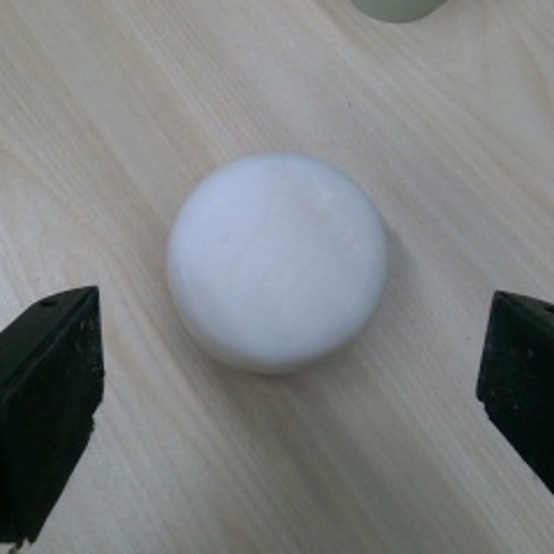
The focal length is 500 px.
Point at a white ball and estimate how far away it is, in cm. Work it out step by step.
Position in the image: (278, 250)
Edge pixels: (278, 153), (278, 372)
Apparent size = 372 - 153 = 219 px
Physical size: about 6.3 cm
Depth = focal length * physical size / apparent size = 500 * 6.3 / 219 = 14.4 cm
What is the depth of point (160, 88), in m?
0.19
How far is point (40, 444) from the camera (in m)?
0.07
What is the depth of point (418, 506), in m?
0.16
